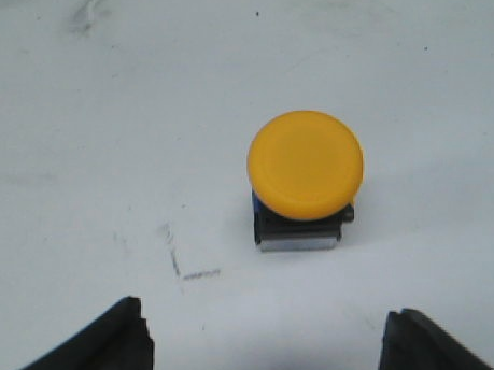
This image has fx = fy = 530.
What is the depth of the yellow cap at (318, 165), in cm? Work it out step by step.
Real size ≈ 3.7 cm
Edge pixels: (248, 165), (362, 165)
Size in pixels = 362 - 248 = 114 px
Distance from the camera = focal length · real size / size in pixels = 530 · 3.7 / 114 = 17.2 cm
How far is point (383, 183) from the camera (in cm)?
24.5
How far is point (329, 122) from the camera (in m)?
0.171
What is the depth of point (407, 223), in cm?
23.9
